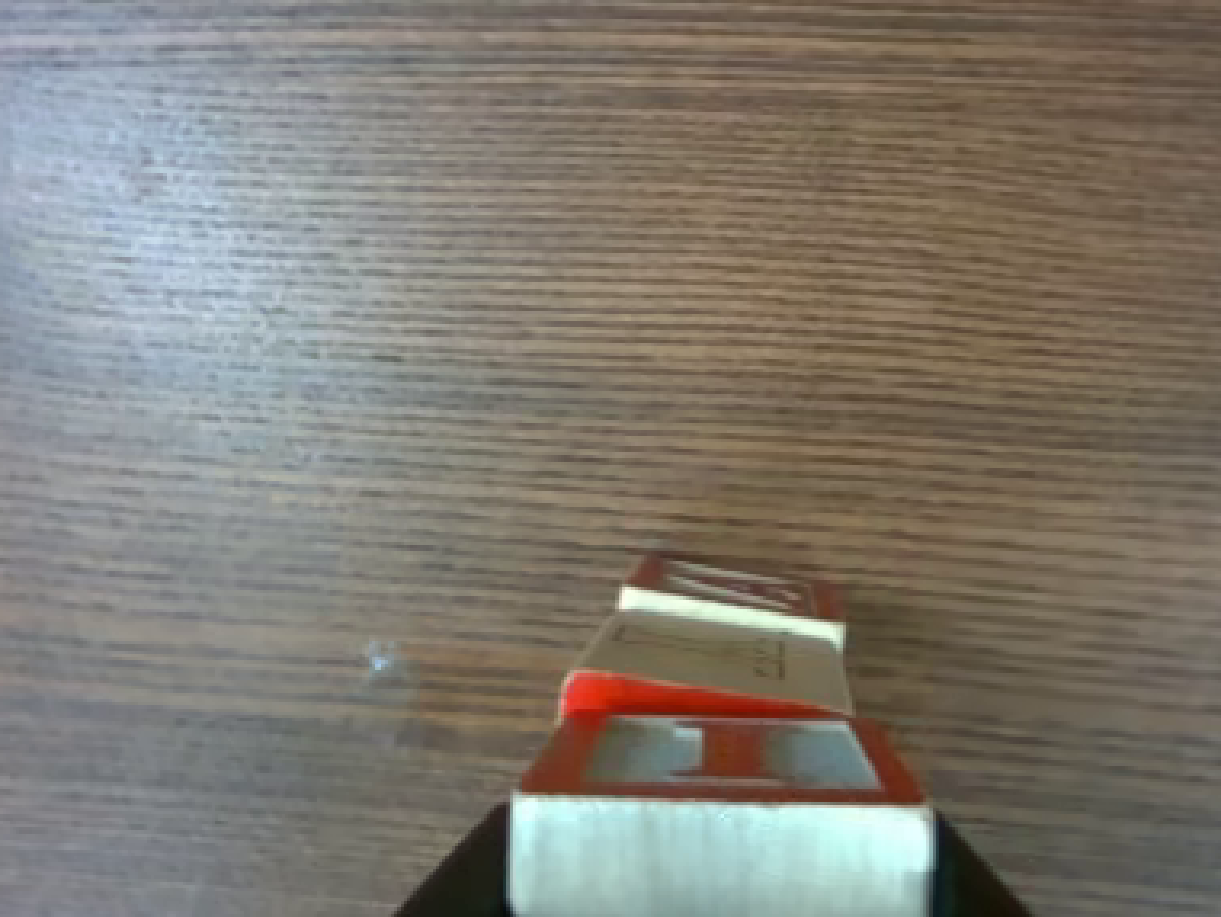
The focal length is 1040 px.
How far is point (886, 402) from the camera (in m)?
0.16
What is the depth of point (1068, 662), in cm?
16.4
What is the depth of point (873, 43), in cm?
15.9
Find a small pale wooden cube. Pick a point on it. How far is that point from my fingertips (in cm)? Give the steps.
Where the fingertips would meet: at (715, 853), depth ≈ 9.5 cm
Small pale wooden cube: at (722, 838), depth ≈ 7.7 cm
Ahead = object depth - fingertip depth = 7.7 - 9.5 = -1.8 cm
Right of the fingertips ≈ 0.1 cm
Down from the fingertips ≈ -0.8 cm
Total distance = sqrt(ahead^2 + right^2 + down^2) = sqrt((-1.8)^2 + 0.1^2 + (-0.8)^2) = 2.0 cm
